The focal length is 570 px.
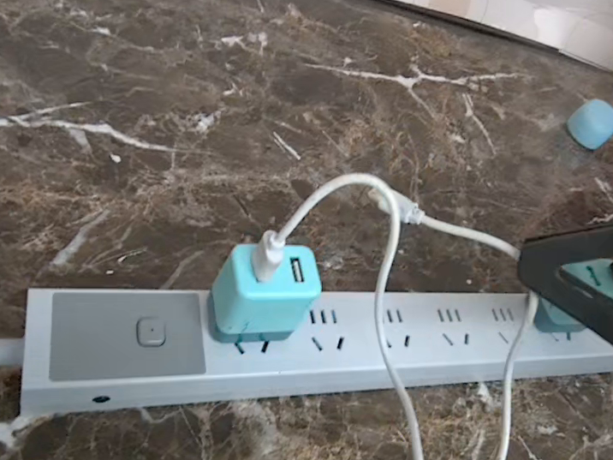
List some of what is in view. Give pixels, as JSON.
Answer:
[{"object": "short white cable", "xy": [383, 299]}]

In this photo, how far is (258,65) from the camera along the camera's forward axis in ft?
1.446

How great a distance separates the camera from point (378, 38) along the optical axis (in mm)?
530

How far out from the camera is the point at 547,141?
1.800 ft

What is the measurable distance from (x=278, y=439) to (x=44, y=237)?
15.6 centimetres

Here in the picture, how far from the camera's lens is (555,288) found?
0.744ft

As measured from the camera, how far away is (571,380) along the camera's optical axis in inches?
15.58

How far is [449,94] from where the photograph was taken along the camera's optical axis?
525 mm

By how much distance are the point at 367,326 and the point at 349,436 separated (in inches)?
2.17

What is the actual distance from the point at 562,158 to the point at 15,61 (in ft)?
1.532

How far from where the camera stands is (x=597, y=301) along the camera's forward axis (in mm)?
218

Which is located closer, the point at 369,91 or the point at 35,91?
the point at 35,91

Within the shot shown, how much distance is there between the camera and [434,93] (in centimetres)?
51.8

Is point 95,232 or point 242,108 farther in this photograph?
point 242,108

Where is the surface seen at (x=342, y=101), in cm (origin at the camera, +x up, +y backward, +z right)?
(9.7, -46.0, 3.0)

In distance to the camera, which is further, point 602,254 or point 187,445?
point 187,445

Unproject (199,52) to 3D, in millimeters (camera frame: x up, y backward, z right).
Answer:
(123, -422, -78)

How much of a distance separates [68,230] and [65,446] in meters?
0.105
